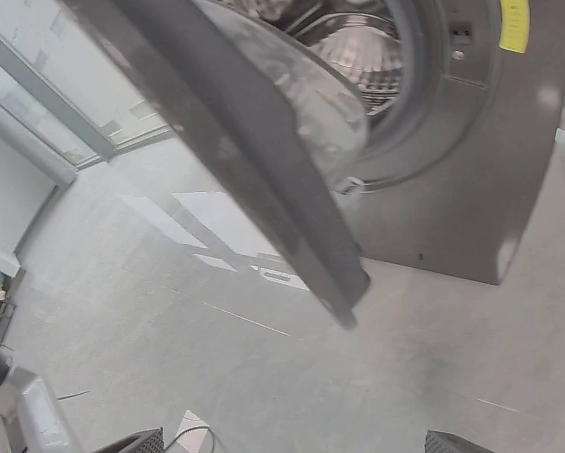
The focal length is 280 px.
Q1. Tell me how far into the scene the spot at x=377, y=250 sits, measured from the camera. I need it in centimetres. Just the number.
A1. 57.6

Q2. Tell me how far into the scene the spot at x=227, y=321 sits, measured from the camera. I need it in centimetres. Just the number.
A2. 72.8

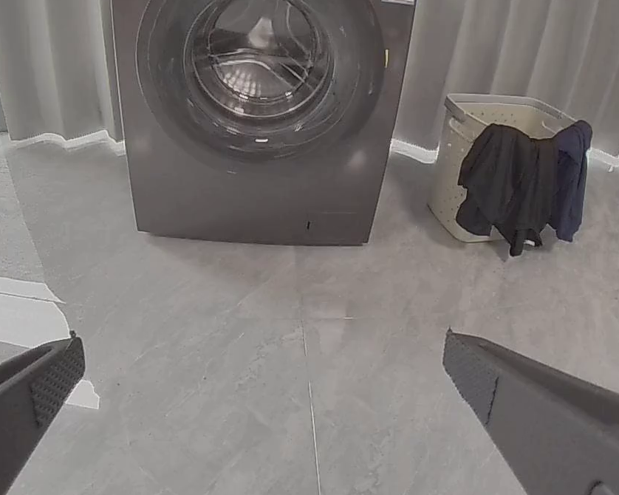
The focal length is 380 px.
Q3. Tell me how far into the scene the spot at x=81, y=137 sits, measured from the camera. I need it in centimetres. Just the number.
A3. 126.9

Q4. Tell me how far into the scene the spot at x=88, y=123 sits, measured from the camera. I need it in centimetres. Just the number.
A4. 124.9

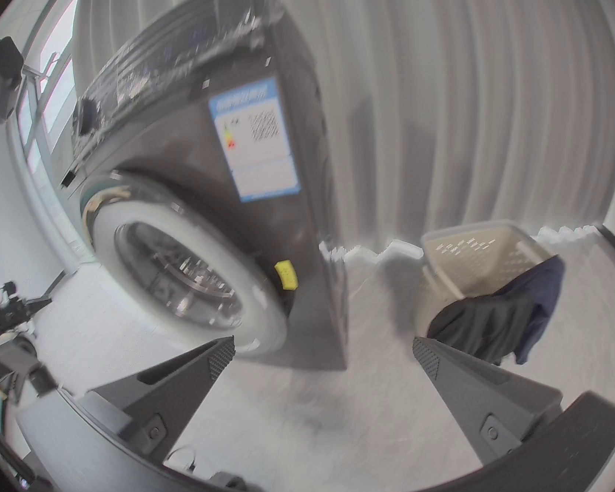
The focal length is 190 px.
Q5. Tell me how far into the scene the spot at x=457, y=170 sits, measured from the camera. I need it in centimetres. Just the number.
A5. 63.1

Q6. Tell me how far into the scene the spot at x=428, y=165 sits, measured from the camera. I need it in centimetres. Just the number.
A6. 62.1

